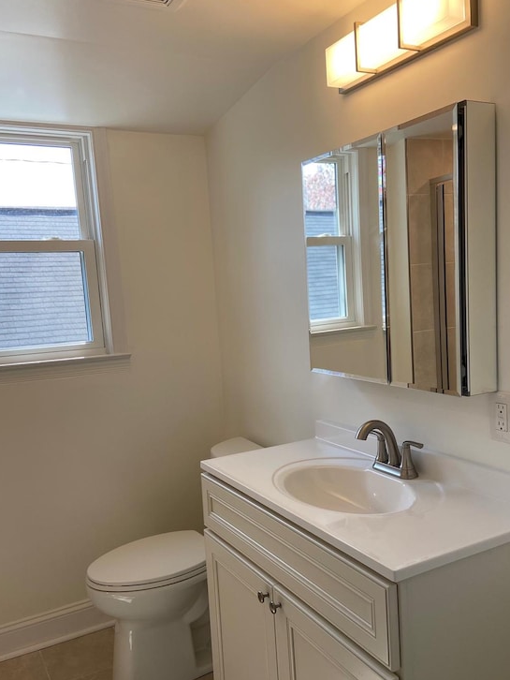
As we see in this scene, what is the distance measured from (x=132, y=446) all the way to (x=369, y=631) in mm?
1759

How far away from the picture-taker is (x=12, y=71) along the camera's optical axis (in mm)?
2106

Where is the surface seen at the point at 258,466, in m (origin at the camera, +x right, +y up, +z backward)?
(0.01, -0.40, -1.88)

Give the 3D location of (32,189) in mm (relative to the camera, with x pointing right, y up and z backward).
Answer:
(-962, 648, -2665)

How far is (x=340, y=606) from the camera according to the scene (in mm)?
1329

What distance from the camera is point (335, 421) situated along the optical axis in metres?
2.10

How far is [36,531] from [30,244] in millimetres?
1230

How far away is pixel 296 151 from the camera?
2178mm

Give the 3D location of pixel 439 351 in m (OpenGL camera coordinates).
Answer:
(0.48, -0.03, -1.56)

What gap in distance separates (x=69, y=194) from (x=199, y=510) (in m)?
1.59

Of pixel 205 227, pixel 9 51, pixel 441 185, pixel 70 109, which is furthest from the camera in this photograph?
pixel 205 227

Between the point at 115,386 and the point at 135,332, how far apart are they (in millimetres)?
260

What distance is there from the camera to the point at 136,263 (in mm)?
2747

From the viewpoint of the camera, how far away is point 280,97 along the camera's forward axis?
224 centimetres

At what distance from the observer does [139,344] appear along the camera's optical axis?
2.77 m

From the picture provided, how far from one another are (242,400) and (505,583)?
5.31 feet

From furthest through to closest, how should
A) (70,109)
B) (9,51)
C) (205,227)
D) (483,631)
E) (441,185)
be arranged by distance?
(205,227) → (70,109) → (9,51) → (441,185) → (483,631)

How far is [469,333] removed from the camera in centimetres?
145

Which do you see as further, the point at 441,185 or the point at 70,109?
the point at 70,109

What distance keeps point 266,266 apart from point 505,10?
126 cm

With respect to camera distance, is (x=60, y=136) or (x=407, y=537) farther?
(x=60, y=136)

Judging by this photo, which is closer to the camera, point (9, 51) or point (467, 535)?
point (467, 535)

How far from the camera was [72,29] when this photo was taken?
186 cm
